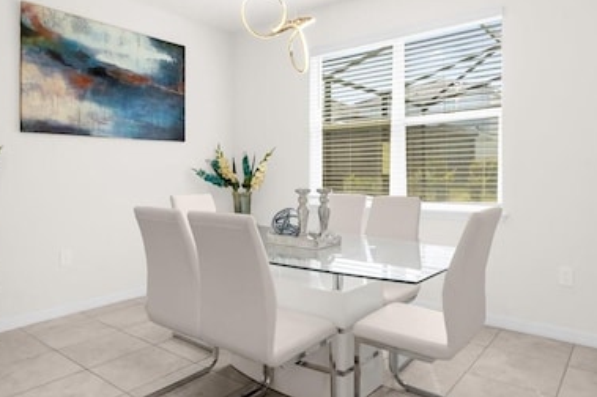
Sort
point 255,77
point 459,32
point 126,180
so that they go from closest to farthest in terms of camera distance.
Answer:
1. point 459,32
2. point 126,180
3. point 255,77

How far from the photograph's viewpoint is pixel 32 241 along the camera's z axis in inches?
138

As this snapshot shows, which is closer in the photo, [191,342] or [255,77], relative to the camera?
[191,342]

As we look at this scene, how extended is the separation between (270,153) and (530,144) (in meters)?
2.51

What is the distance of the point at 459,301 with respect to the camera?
5.85 ft

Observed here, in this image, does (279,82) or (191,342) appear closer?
(191,342)

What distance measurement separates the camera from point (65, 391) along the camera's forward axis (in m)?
2.42

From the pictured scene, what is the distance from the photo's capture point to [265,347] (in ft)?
5.66

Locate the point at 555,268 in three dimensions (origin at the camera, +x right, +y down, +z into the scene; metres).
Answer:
(1.78, 0.48, 3.05)

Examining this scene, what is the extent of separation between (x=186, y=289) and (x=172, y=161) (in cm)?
269

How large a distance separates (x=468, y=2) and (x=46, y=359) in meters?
3.88

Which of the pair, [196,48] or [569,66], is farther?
[196,48]

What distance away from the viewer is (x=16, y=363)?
2780 mm

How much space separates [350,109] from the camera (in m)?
4.23

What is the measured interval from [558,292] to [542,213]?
1.79 ft

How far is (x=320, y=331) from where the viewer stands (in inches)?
78.3

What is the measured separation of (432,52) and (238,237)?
2763mm

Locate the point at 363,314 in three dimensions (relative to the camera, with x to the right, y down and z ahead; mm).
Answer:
(331, 587, 2277)

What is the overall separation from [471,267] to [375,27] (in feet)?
9.02

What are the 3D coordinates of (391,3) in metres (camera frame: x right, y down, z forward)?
(0.82, -1.71, 3.78)

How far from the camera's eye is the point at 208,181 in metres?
4.67

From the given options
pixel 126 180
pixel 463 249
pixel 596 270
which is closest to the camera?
pixel 463 249

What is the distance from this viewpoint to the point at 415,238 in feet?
9.47
